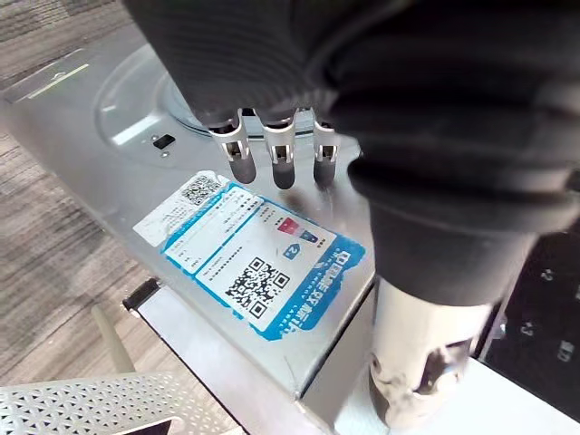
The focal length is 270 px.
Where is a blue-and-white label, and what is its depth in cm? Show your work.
Pixel: (266, 262)
Edges: (226, 305), (290, 211)
Apparent span = sqrt((290 - 226)^2 + (305 - 211)^2) = 114 px
Physical span: about 6.0 cm
Distance = focal length * physical span / apparent span = 270 * 6.0 / 114 = 14.2 cm
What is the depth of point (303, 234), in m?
0.14
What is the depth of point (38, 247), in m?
0.54
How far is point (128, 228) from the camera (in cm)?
17.4
